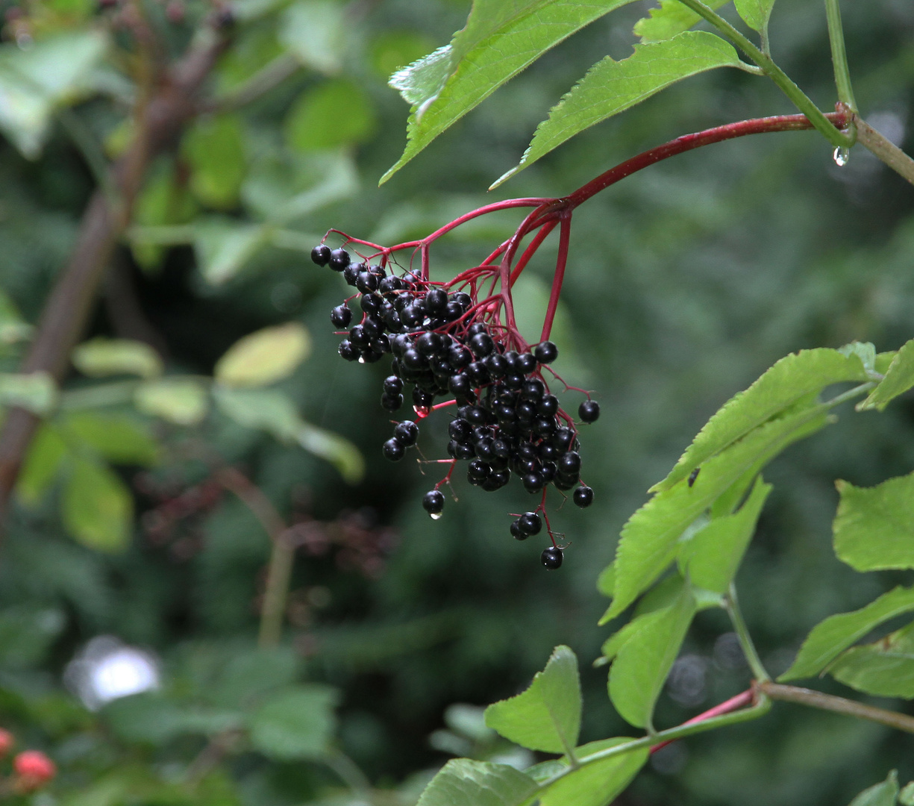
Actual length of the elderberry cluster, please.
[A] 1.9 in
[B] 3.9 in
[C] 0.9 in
[B]
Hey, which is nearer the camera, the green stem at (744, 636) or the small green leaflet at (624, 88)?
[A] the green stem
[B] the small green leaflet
[B]
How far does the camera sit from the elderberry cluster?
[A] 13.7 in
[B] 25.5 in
[A]
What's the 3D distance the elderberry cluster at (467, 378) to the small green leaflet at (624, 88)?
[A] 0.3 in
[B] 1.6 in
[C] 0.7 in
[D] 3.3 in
[D]
